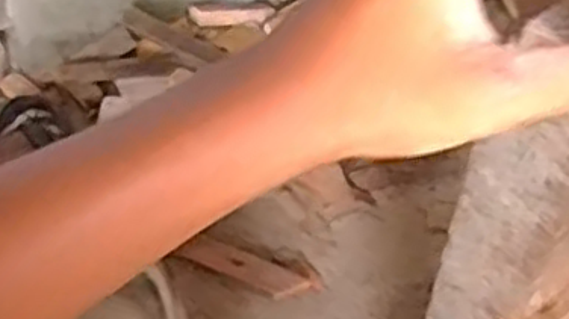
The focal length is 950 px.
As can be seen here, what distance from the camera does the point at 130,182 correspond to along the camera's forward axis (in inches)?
11.74

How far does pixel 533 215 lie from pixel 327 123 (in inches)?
8.74

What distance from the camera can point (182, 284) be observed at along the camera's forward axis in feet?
2.960

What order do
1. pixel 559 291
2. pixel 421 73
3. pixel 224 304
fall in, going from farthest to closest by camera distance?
pixel 224 304 → pixel 559 291 → pixel 421 73

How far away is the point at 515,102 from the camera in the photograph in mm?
290

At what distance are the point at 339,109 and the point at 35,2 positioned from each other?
34.50 inches

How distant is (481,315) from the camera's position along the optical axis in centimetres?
57.3

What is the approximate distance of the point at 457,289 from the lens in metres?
0.579

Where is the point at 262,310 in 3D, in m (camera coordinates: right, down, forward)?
(-0.021, 0.139, 0.886)

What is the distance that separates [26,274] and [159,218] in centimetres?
4.5

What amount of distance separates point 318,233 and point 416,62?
2.338 ft

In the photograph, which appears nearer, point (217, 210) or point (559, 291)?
point (217, 210)

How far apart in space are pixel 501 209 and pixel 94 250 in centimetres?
26.7

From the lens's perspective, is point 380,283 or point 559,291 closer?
point 559,291

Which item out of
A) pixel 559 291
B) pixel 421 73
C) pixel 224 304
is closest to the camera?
pixel 421 73

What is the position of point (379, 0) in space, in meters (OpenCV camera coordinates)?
(0.029, -0.049, 0.293)

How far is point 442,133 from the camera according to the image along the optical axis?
300mm

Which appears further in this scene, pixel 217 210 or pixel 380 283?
pixel 380 283

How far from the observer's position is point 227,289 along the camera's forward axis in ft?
2.940

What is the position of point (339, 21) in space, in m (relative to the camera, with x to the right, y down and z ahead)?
(0.017, -0.043, 0.298)

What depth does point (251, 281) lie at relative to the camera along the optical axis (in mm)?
902

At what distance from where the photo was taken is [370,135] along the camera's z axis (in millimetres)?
303

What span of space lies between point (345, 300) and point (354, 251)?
0.060m
